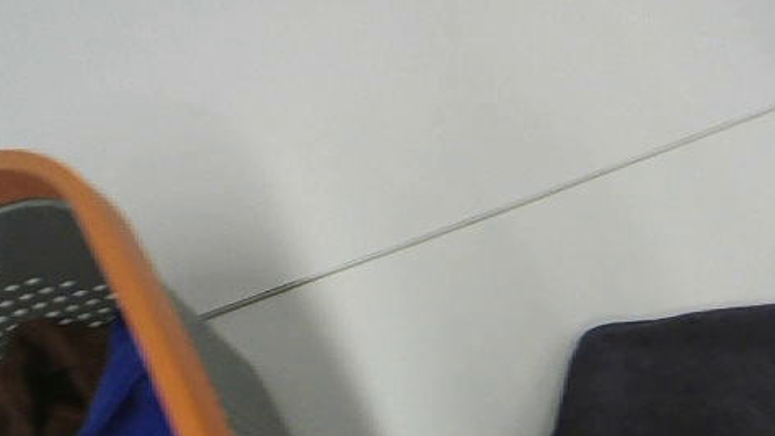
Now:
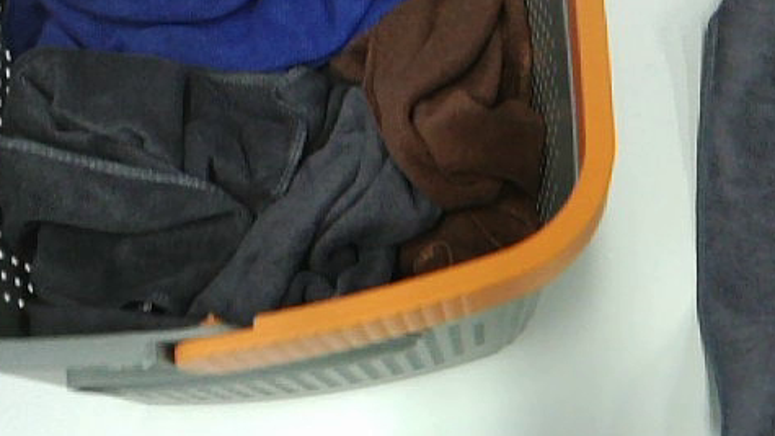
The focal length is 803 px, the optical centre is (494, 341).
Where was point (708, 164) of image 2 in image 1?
out of view
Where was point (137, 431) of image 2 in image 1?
out of view
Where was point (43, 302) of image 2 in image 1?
out of view
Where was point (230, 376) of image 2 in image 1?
out of view
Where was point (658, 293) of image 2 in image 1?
out of view
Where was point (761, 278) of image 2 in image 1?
out of view
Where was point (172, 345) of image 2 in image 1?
out of view
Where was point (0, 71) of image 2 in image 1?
out of view
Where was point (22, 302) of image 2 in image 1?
out of view
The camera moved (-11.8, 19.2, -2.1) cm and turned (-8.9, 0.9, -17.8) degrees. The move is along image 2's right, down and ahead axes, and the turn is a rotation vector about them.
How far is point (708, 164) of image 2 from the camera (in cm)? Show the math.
In image 1: out of view, so can't triangulate
Estimated depth ≈ 45.0 cm
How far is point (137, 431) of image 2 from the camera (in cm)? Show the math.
In image 1: out of view, so can't triangulate
Estimated depth ≈ 42.1 cm
